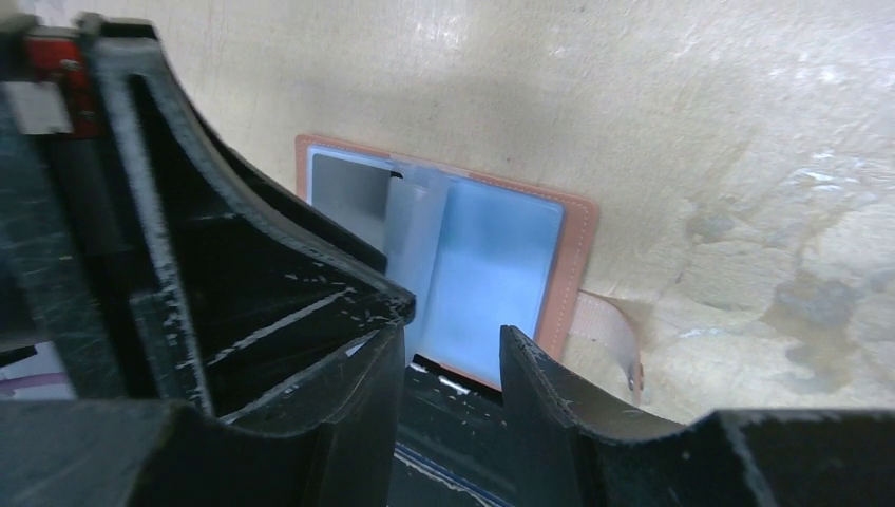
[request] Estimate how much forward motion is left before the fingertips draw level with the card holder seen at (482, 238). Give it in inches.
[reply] 2.6 inches
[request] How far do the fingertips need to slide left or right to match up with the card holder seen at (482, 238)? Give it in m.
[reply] 0.014 metres to the right
